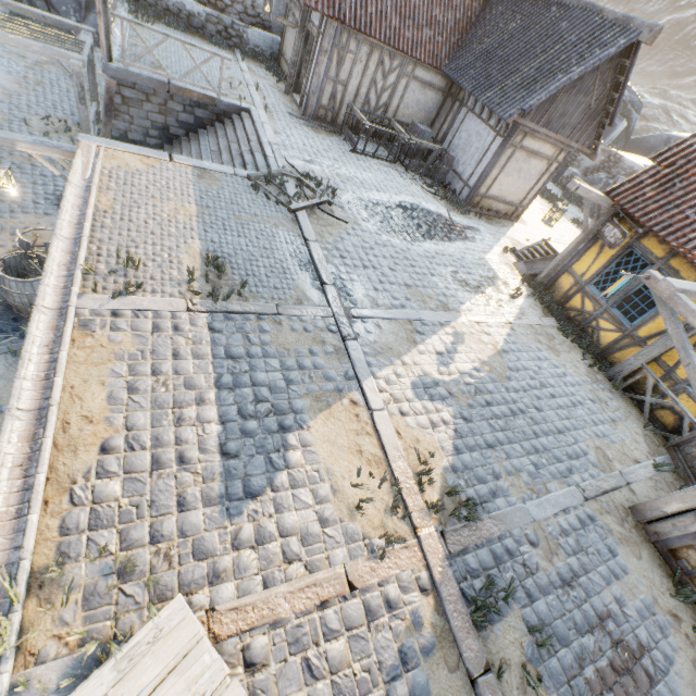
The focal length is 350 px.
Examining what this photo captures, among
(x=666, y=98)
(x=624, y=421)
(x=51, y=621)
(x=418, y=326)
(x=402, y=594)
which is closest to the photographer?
(x=51, y=621)

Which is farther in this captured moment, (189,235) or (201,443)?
(189,235)

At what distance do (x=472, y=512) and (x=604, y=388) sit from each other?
5.89 metres

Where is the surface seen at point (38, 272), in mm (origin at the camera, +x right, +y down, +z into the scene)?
(-7314, -1787, 8227)

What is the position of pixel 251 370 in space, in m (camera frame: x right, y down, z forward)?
(-1.41, 0.33, 5.11)

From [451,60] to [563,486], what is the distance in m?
14.5

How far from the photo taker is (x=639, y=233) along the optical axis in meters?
8.48

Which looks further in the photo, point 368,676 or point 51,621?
point 368,676

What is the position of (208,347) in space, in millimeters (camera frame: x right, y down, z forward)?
(-2041, -8, 5082)

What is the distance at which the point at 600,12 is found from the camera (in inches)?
405

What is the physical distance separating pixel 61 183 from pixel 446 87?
545 inches

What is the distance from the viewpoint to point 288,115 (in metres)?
12.4

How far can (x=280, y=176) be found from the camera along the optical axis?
9.21 meters

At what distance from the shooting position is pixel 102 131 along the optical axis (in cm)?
1087

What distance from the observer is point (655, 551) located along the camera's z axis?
5.79 meters

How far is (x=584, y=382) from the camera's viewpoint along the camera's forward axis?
27.5 feet

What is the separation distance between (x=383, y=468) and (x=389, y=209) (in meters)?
8.22

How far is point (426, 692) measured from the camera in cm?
348

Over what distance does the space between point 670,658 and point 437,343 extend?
5552mm

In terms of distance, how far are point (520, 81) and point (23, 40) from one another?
550 inches

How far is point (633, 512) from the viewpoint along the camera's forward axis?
6.12 metres

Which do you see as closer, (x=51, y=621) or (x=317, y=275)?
(x=51, y=621)

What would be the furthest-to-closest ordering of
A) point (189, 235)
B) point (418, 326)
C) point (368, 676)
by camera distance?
1. point (418, 326)
2. point (189, 235)
3. point (368, 676)
